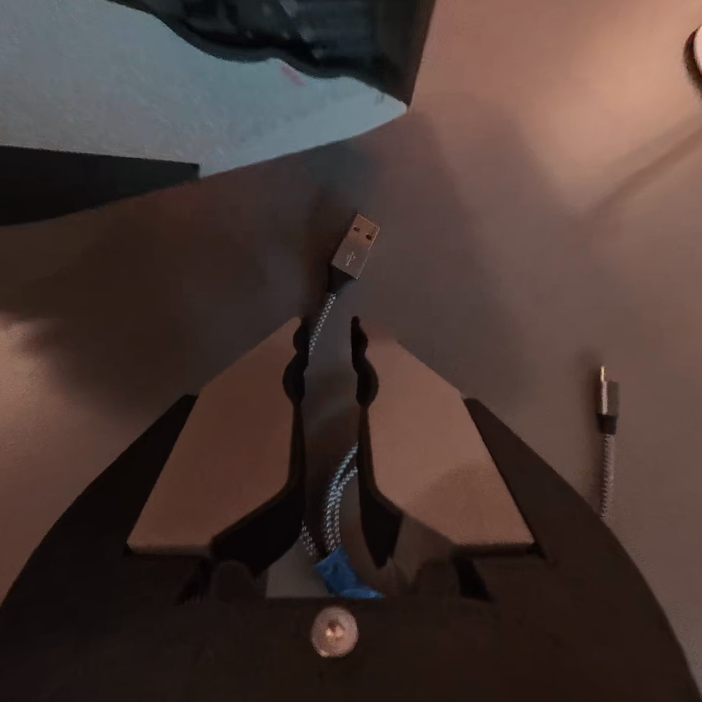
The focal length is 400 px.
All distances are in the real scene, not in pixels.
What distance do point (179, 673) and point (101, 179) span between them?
8.3 centimetres

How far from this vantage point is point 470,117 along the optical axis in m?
0.203

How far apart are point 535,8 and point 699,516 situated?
0.889 feet

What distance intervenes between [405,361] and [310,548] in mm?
84

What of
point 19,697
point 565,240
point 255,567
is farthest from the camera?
point 565,240

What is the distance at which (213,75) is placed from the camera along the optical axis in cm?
7.9

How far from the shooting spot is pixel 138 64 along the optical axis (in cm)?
7.2

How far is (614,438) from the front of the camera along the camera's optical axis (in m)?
0.180

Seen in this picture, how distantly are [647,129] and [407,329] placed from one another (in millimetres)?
184

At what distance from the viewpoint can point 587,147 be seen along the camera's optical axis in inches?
8.47

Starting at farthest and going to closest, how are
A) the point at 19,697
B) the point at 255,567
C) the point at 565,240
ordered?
the point at 565,240 > the point at 255,567 > the point at 19,697

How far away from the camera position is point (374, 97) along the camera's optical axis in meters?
0.101

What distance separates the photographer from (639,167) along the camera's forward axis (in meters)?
0.220

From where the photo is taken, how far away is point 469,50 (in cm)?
21.1

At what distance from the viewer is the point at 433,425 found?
0.289 feet

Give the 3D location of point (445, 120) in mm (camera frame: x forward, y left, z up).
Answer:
(199, -45, 112)

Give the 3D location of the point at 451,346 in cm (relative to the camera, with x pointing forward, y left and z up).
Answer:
(17.6, -4.3, 0.2)

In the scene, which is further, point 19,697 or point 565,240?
point 565,240

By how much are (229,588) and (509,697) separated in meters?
0.037

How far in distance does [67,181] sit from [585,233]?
21.5cm

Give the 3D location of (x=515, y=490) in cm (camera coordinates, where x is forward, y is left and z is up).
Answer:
(7.4, -3.0, -2.6)

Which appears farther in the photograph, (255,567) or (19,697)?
(255,567)
